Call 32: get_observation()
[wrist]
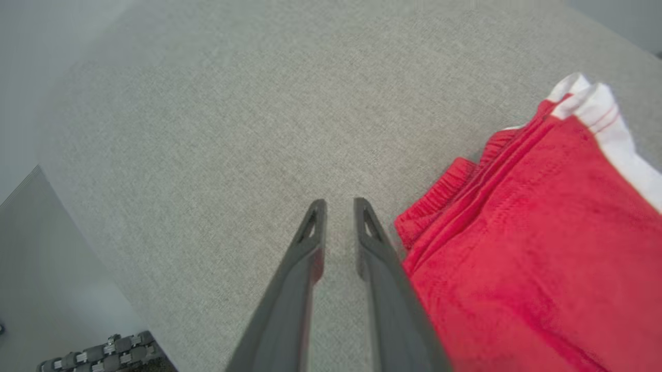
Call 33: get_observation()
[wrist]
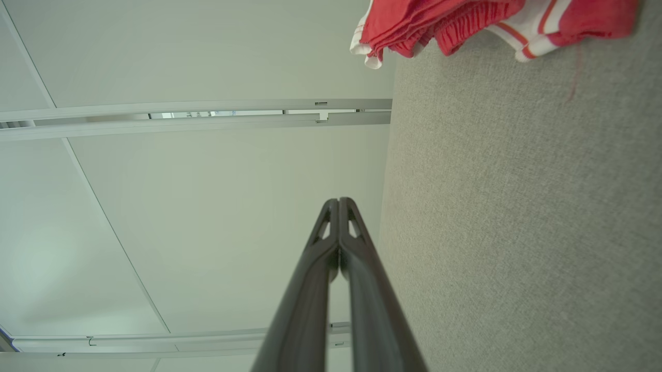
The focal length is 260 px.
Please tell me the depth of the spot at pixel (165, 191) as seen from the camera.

79.9 cm

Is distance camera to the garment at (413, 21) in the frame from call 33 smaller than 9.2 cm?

no

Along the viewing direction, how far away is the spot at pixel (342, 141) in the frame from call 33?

78.0 cm

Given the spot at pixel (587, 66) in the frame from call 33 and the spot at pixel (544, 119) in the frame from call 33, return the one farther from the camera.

the spot at pixel (544, 119) in the frame from call 33

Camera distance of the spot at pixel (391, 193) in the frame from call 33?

44.2 cm

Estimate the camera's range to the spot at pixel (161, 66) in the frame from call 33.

65.7 cm

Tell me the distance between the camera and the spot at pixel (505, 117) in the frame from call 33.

17.2 cm

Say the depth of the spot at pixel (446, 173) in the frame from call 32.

16.4 cm

